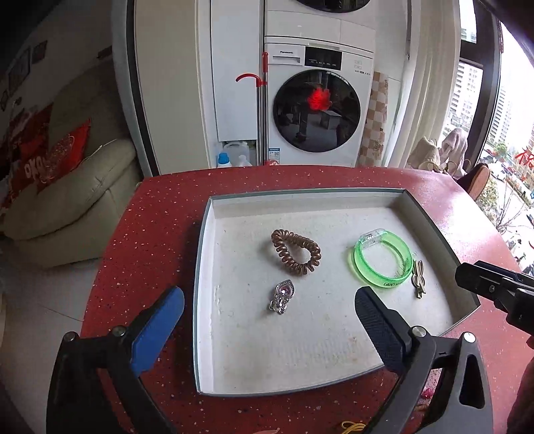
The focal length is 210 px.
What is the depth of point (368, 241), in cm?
22.4
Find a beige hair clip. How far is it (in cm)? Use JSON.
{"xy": [418, 278], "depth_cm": 19.2}
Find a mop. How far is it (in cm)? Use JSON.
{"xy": [262, 100], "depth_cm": 76.9}
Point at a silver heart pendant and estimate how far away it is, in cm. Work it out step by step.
Pixel: (283, 295)
Endpoints: (274, 311), (290, 279)
Size in the image = √((290 - 274)² + (311 - 279)²) = 36 px
Physical size ≈ 3.4 cm
Depth = focal length · physical size / size in the image = 210 · 3.4 / 36 = 19.8 cm
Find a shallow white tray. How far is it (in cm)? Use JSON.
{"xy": [214, 254], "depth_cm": 22.6}
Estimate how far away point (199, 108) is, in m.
0.684
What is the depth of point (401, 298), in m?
0.179
